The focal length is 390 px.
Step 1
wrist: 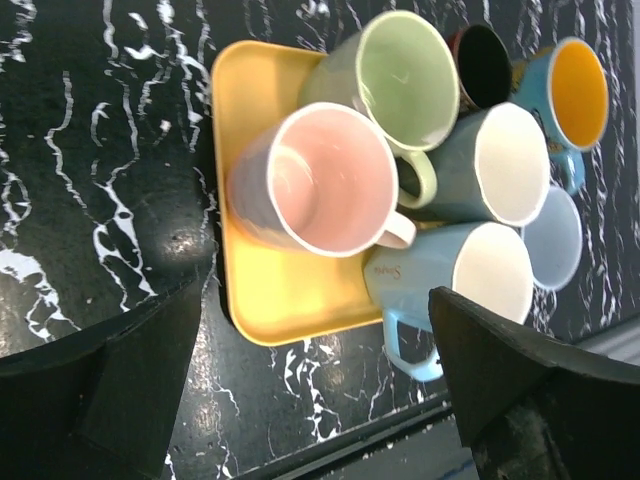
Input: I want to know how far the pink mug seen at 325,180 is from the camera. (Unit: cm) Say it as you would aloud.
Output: twenty-nine centimetres
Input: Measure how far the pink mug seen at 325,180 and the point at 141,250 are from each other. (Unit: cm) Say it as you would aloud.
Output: fourteen centimetres
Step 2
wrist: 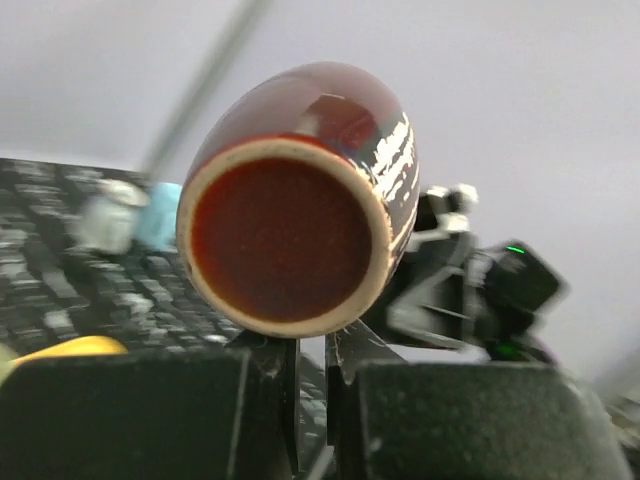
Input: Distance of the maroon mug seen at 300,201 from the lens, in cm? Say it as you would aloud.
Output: seven centimetres
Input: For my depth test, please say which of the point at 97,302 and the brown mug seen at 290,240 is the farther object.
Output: the point at 97,302
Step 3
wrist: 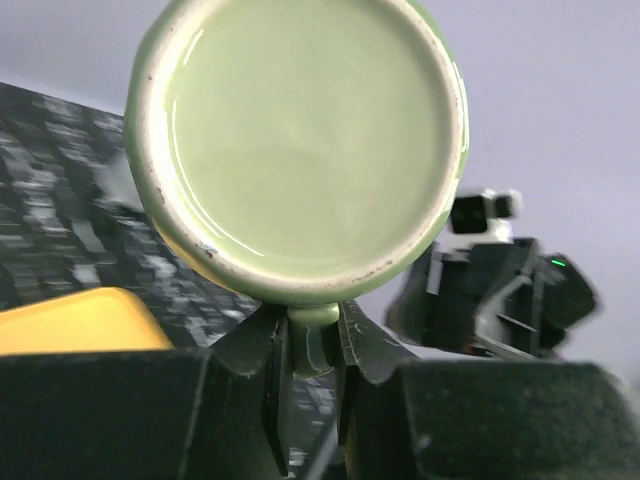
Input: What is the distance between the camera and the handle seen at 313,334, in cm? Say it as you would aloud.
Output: eleven centimetres
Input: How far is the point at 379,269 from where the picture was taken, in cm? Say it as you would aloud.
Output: ten centimetres
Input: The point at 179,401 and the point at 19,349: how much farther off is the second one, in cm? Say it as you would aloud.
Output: thirty-one centimetres
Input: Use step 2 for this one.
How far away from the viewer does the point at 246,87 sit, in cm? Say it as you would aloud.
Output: eighty-six centimetres
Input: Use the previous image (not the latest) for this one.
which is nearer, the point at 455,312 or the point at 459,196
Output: the point at 455,312
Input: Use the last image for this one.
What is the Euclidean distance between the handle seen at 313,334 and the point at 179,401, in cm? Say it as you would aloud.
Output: seven centimetres
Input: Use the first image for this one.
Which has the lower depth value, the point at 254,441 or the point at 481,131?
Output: the point at 481,131
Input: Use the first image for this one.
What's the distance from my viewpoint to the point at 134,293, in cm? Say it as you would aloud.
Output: twenty-five centimetres
